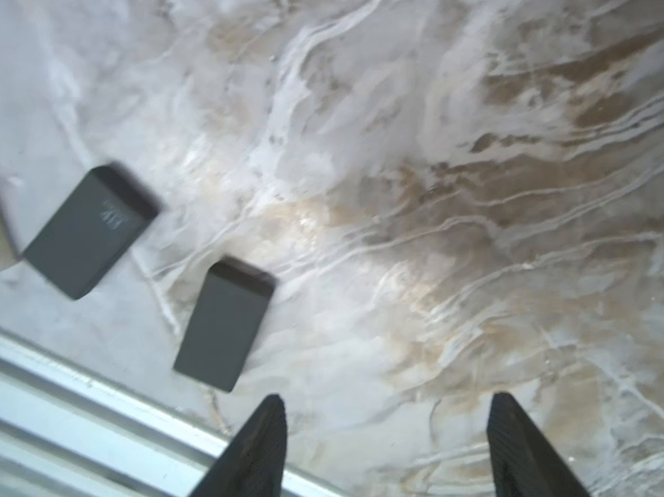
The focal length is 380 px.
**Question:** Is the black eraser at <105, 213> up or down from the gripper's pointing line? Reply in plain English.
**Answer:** In the gripper's own frame, the vertical direction toward the black eraser at <105, 213> is up.

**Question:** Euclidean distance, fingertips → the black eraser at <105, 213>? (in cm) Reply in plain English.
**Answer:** The gap between the jaw tips and the black eraser at <105, 213> is about 12 cm.

